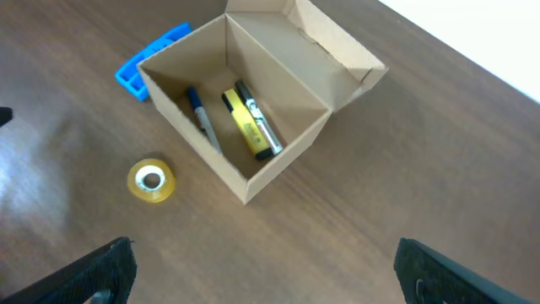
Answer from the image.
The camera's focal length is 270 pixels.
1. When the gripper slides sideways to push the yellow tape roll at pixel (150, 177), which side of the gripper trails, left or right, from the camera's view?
Right.
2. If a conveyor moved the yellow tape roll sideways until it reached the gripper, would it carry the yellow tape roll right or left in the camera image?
Right.
